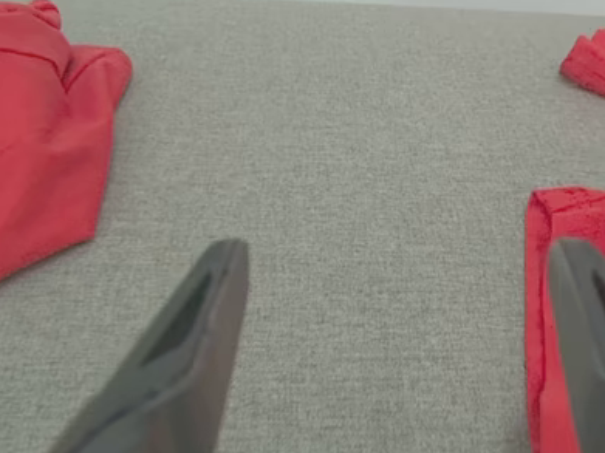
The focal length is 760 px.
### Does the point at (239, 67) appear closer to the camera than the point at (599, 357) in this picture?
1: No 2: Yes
1

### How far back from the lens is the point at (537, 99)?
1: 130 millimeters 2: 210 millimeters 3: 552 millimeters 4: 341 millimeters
4

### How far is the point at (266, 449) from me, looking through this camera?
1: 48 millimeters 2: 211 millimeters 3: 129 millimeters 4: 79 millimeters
2

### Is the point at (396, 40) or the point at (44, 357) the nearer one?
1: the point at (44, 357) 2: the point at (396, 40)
1

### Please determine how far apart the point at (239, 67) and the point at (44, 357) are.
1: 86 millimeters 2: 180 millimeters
2

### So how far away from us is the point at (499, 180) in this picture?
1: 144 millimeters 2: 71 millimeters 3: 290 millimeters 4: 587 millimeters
3

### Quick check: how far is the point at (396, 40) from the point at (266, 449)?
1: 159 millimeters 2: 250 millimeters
2

